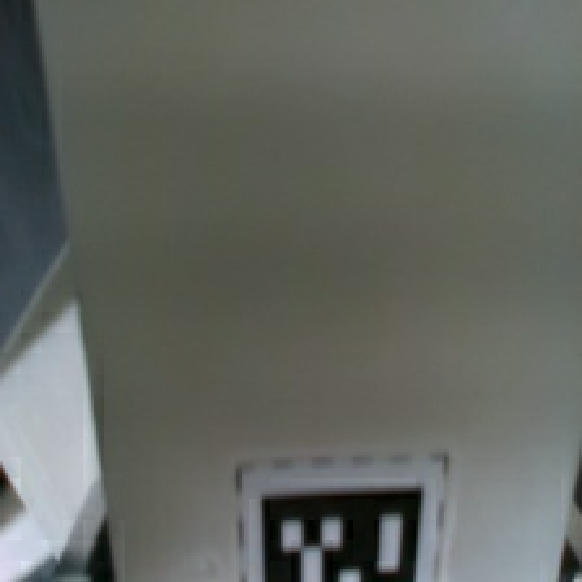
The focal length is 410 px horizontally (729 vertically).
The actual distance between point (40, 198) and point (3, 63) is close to 4.0cm.
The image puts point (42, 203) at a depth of 21.8cm.
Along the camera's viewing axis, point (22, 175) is 21.4cm out.
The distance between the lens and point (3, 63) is 20.1cm.
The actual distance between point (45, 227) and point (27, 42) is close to 5.4cm.
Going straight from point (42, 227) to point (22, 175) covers 1.8cm.
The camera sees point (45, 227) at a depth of 22.1cm.
